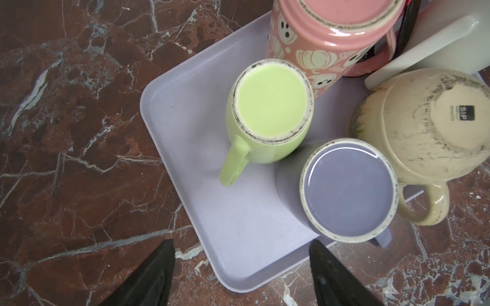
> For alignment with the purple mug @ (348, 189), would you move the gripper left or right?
right
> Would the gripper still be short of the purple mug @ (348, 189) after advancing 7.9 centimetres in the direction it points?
No.
